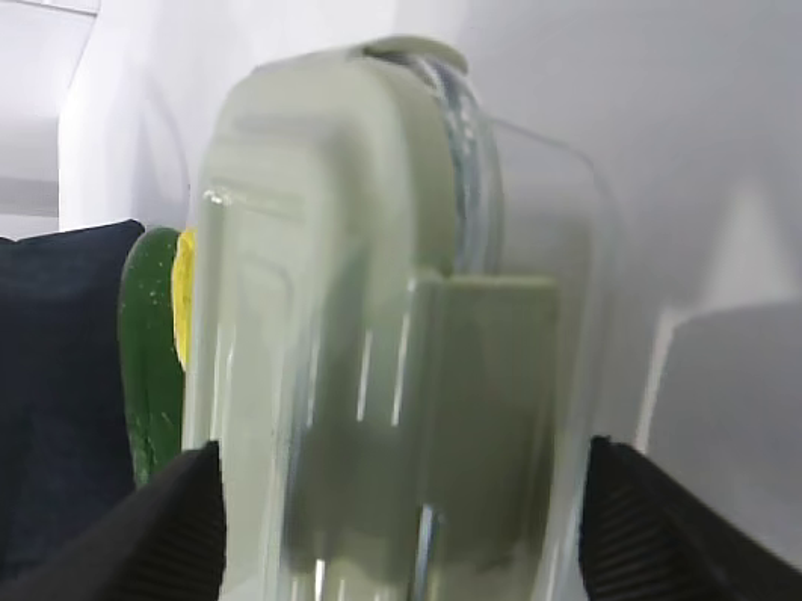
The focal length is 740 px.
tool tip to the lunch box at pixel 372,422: 1.8 centimeters
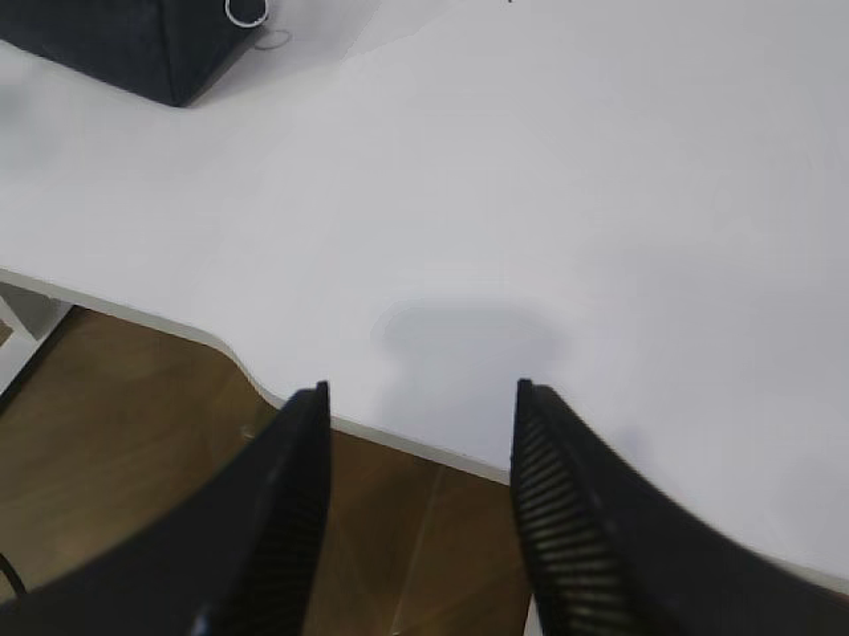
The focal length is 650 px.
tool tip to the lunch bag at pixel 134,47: 41.7 centimeters
